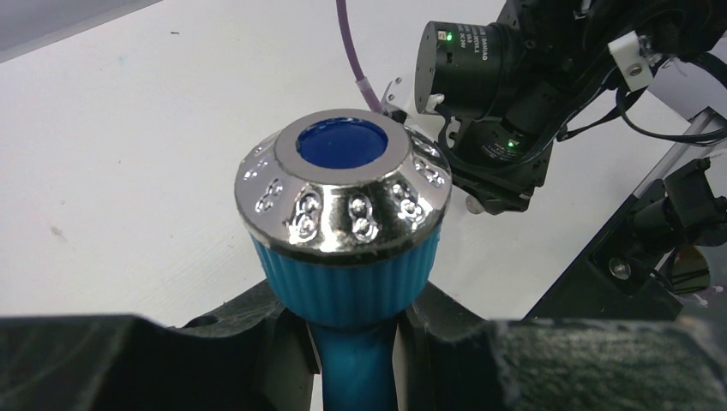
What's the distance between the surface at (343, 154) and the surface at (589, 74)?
~183 mm

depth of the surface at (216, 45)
~542 mm

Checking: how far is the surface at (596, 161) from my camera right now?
~544 mm

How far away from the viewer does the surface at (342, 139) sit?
~84 mm

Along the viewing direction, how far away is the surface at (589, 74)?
~200 mm

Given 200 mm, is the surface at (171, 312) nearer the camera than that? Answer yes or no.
no

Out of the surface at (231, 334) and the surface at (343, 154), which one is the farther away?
the surface at (343, 154)

